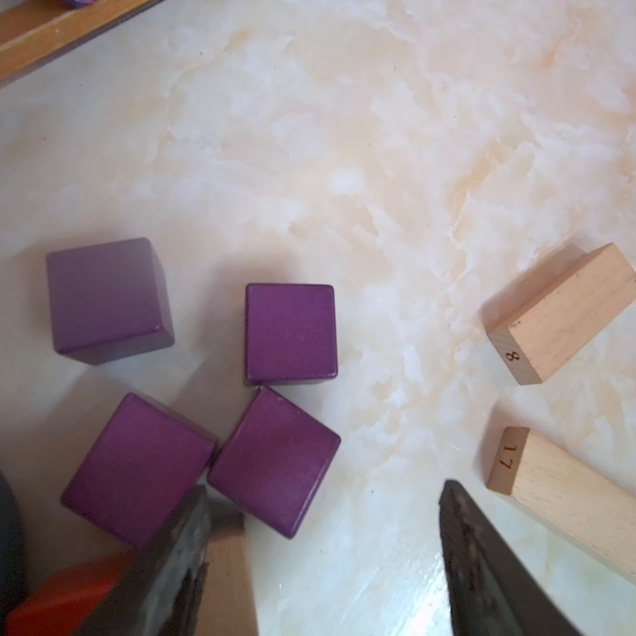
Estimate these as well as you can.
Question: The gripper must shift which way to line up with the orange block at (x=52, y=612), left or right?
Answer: left

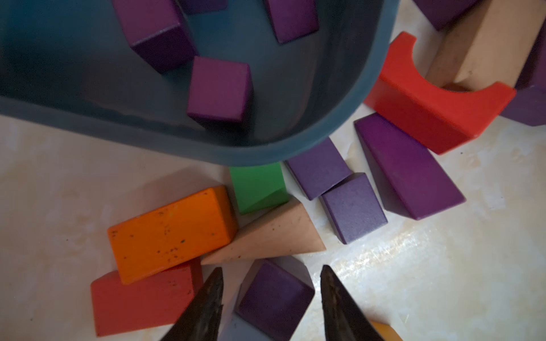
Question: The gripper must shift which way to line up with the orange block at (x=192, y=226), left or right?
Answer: left

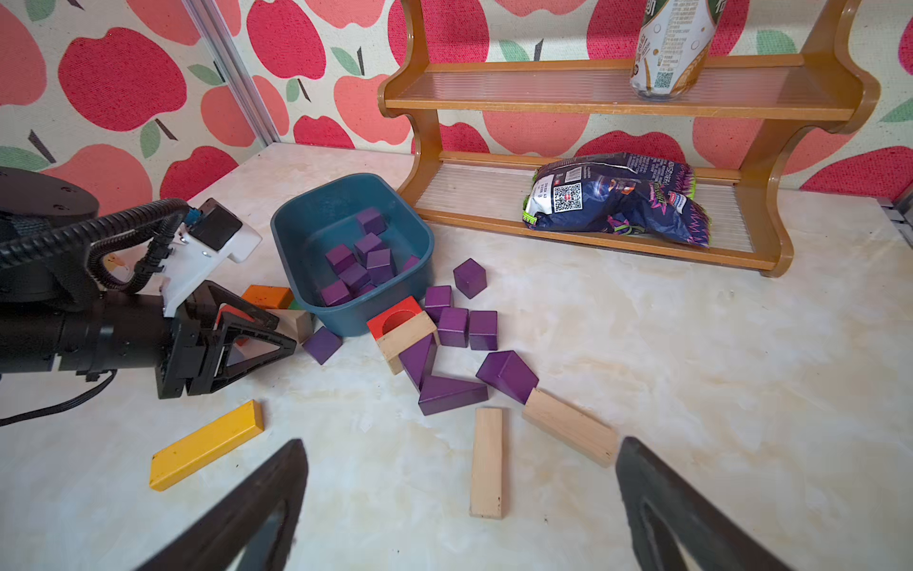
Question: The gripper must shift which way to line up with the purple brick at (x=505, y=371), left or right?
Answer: right

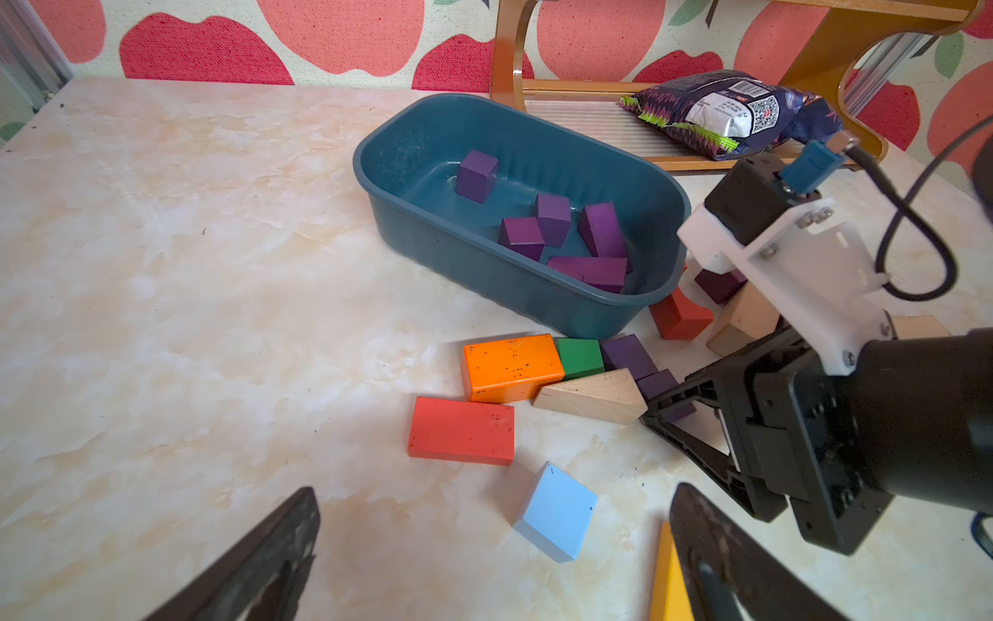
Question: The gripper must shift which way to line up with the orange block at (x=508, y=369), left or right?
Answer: right

